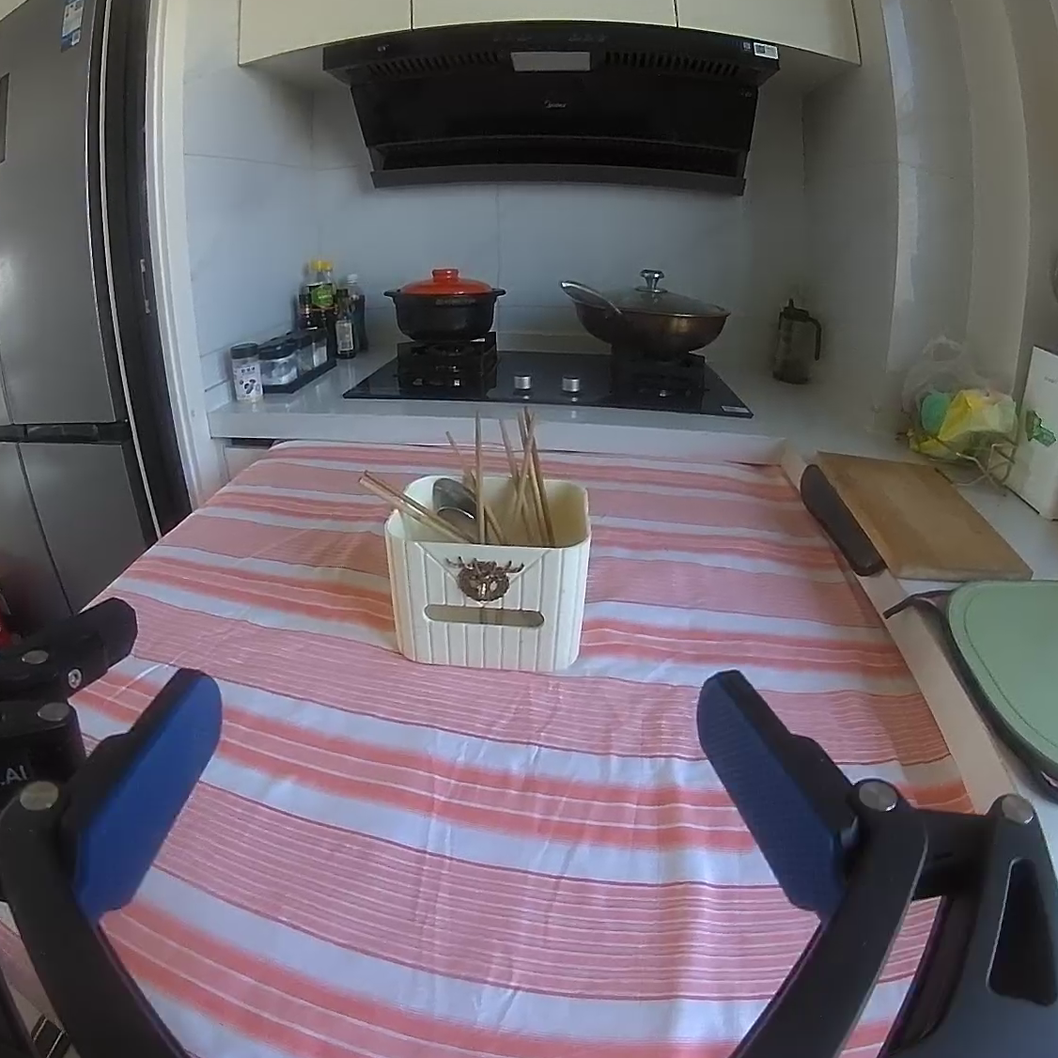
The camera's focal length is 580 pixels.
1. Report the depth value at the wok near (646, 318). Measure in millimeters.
973mm
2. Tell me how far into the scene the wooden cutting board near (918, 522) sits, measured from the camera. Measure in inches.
20.6in
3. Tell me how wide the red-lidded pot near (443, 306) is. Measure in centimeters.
20.9cm
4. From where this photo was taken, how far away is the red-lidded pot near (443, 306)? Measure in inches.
43.5in
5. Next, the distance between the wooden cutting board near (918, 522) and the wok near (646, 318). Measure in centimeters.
60.9cm
